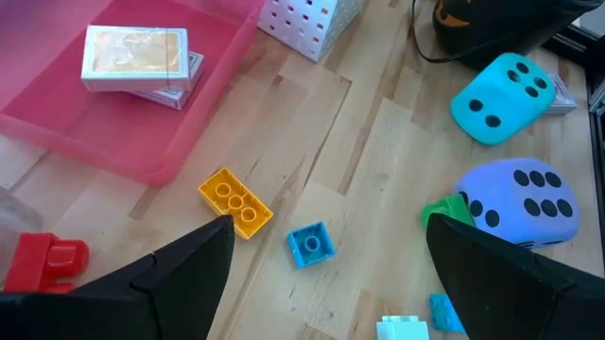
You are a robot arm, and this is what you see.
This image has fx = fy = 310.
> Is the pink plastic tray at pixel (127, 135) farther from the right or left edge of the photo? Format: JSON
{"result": "right"}
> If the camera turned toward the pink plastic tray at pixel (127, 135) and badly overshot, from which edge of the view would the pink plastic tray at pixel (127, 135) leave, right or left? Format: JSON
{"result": "right"}
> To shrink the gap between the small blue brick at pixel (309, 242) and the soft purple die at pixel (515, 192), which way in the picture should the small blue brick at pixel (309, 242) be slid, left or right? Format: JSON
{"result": "right"}
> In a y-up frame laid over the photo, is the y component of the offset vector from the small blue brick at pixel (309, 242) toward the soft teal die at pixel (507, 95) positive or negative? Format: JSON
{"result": "positive"}
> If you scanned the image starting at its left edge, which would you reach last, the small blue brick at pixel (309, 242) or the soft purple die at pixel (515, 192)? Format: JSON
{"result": "the soft purple die"}
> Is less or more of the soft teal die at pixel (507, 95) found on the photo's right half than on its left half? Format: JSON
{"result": "more"}
